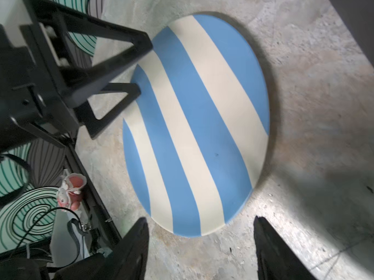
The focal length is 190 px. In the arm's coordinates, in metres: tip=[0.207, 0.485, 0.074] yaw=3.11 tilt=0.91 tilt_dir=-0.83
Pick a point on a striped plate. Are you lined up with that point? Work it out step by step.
Striped plate: at (196, 119)
Going straight down, the gripper lands at: (250, 201)
Offset right in the image ≈ -0.048 m
Offset up in the image ≈ 0.063 m
Image right, in the arm's axes = (cos(yaw), sin(yaw)) = (cos(3.11), sin(3.11)) = (-1.000, 0.032)
Image up, in the arm's axes = (-sin(yaw), cos(yaw)) = (-0.032, -1.000)
Move = offset right × image right + offset up × image up = -0.048 × (-1.000, 0.032) + 0.063 × (-0.032, -1.000) = (0.046, -0.065) m
Target = tip + move = (0.207, 0.485) + (0.046, -0.065) = (0.253, 0.420) m
Length of the move = √(0.046² + (-0.065)²) = 0.080 m
Lined up (within 0.02 m)? 0.080 ≥ 0.02, so no
